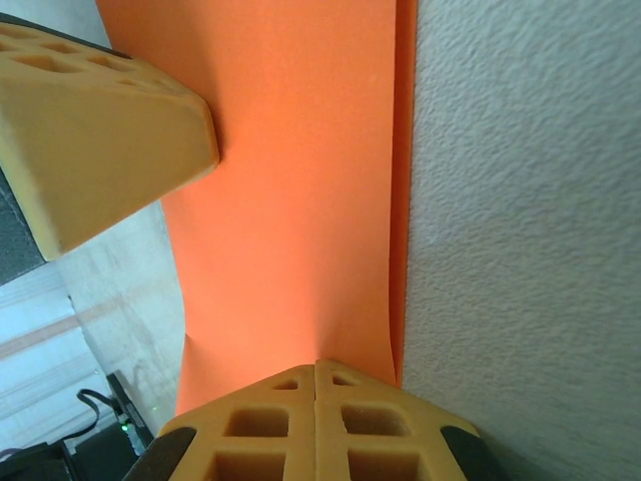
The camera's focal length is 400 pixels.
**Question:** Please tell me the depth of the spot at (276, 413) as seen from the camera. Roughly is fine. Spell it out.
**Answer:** Seven centimetres.

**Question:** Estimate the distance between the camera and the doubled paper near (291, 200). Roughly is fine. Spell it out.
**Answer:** Seven centimetres.

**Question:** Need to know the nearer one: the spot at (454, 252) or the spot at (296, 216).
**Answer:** The spot at (454, 252).

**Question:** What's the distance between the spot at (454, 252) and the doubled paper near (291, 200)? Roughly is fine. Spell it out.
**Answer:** Three centimetres.

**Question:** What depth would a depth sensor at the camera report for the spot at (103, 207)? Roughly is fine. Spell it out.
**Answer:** Eight centimetres.

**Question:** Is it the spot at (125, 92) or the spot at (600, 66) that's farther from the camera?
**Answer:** The spot at (125, 92).

